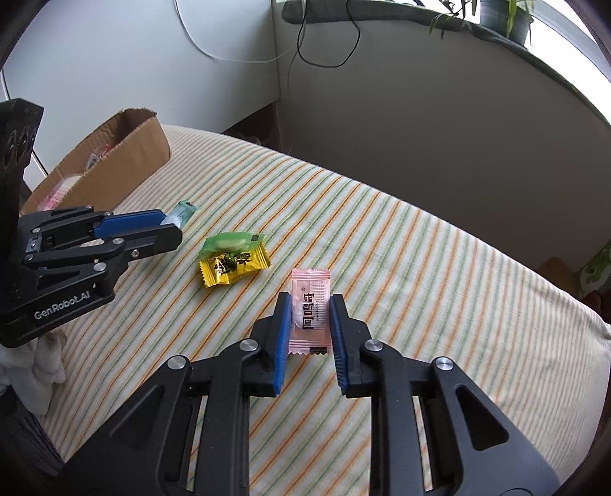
What's the z-distance of the spot at x=366, y=272 from the camera in millimeters? No need to be exact. -> 151 mm.
For this image, determine the depth of the spot at x=434, y=347. Measure in millimeters. No need to be exact. -> 119 mm.
Could you figure out which of the spot at x=285, y=413 and the spot at x=189, y=114 is farther away? -> The spot at x=189, y=114.
